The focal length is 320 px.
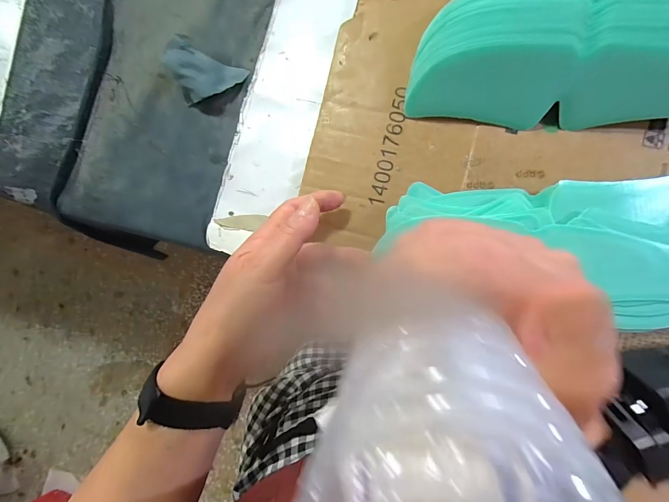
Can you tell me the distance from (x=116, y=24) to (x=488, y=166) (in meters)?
0.386

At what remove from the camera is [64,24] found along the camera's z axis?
0.320 meters

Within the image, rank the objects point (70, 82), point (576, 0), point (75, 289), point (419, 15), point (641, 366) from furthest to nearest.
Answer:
point (75, 289), point (70, 82), point (419, 15), point (576, 0), point (641, 366)

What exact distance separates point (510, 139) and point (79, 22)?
1.413 ft

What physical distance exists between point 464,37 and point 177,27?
0.907 feet

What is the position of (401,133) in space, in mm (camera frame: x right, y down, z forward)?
(60, -105, 284)

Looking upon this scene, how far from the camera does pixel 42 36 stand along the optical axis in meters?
0.324

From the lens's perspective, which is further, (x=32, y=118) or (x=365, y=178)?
(x=32, y=118)

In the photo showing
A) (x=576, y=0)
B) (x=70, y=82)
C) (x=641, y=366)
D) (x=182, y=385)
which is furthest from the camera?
(x=70, y=82)

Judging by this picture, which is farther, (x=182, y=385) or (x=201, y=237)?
(x=201, y=237)

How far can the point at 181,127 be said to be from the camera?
0.312 m

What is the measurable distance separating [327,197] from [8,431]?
4.530 ft

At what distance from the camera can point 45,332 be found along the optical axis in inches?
39.11

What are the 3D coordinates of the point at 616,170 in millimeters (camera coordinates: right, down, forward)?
(237, -67, 266)

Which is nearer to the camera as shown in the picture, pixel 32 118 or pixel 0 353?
pixel 32 118

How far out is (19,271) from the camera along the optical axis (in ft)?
3.669

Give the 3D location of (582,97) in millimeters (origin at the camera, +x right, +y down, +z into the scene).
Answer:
(198, -122, 252)

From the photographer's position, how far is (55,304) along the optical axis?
1026 millimetres

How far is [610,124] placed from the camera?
26.6 cm

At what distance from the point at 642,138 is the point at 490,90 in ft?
0.438

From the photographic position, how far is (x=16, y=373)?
1035 mm

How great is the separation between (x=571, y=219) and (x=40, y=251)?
1519mm

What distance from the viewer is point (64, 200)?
0.316m
